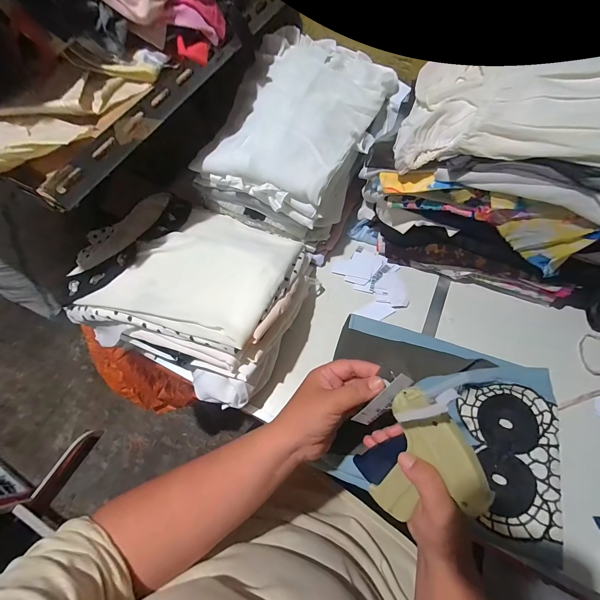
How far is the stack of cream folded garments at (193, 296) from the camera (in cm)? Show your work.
Edges: (76, 299), (253, 396)
Real span ≈ 30.0 cm
Span in the image = √((253 − 76)² + (396 − 299)²) = 202 px
Focal length ≈ 290 px
Distance = focal length × real span / span in the image = 290 × 30.0 / 202 = 43.1 cm
